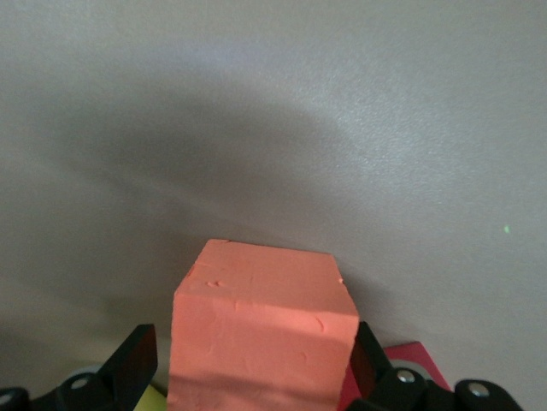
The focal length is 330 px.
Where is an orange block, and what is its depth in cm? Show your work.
Position in the image: (267, 317)
Endpoints: (172, 323), (354, 334)
Apparent size = √((354 − 172)² + (334 − 323)²) = 182 px
Real size ≈ 5.8 cm
Depth = focal length × real size / apparent size = 330 × 5.8 / 182 = 10.5 cm
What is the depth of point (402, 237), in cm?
16.0
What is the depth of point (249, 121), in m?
0.149
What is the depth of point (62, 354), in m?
0.180
